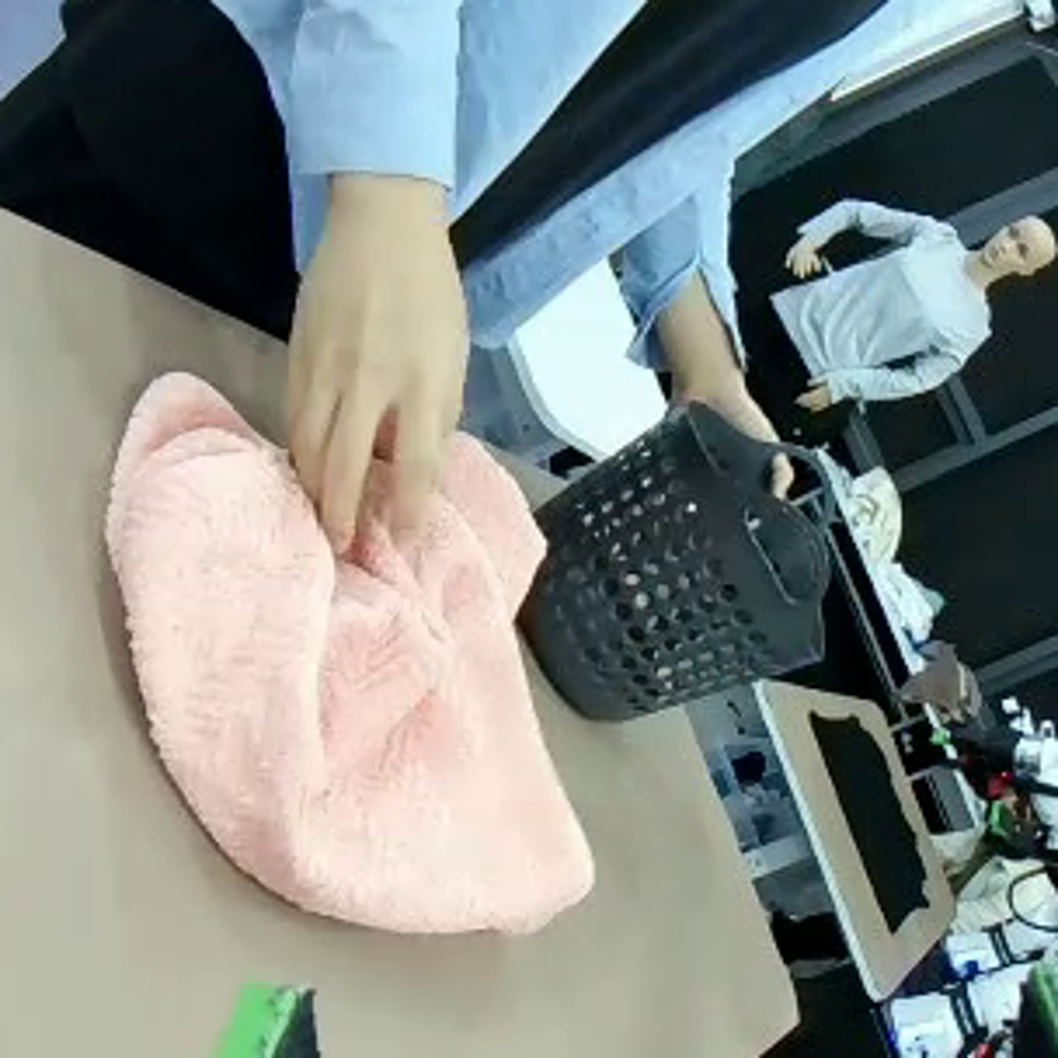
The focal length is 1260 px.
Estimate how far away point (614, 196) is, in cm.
91.1
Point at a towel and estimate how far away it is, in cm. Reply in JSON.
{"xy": [287, 722], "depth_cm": 57.1}
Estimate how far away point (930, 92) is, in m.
5.078
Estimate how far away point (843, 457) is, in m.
5.349
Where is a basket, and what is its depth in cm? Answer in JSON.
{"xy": [683, 579], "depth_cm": 94.2}
